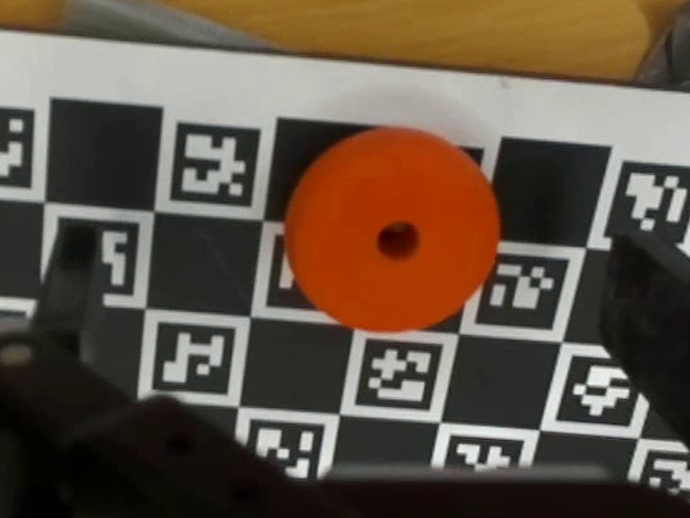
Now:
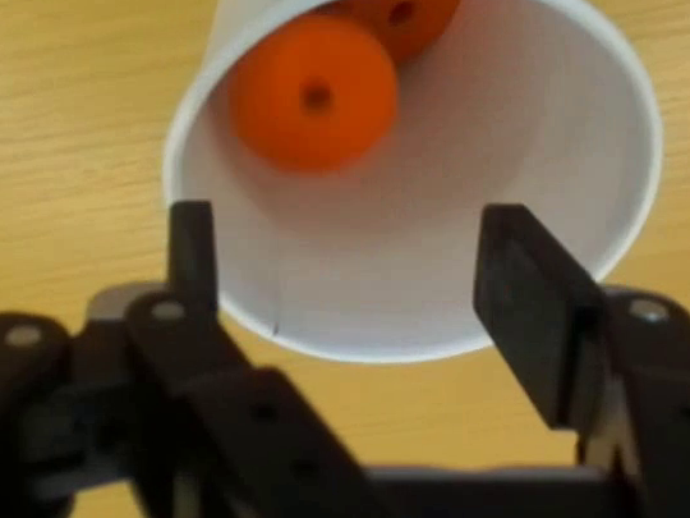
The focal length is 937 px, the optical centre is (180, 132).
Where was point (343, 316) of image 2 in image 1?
out of view
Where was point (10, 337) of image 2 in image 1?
on the gripper
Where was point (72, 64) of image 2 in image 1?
out of view
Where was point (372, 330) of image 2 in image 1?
out of view
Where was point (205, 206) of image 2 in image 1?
on the gripper
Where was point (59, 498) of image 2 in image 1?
on the gripper
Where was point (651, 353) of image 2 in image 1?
on the gripper
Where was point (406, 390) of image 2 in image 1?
out of view
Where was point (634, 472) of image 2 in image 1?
on the gripper
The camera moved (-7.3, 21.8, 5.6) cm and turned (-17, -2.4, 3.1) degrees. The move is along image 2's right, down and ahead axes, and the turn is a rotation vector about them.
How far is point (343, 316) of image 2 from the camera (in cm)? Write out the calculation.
In image 1: out of view, so can't triangulate
Estimated depth ≈ 18.6 cm
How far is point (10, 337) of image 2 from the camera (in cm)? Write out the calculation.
In image 1: it moves with the camera, so can't triangulate
Estimated depth ≈ 11.5 cm
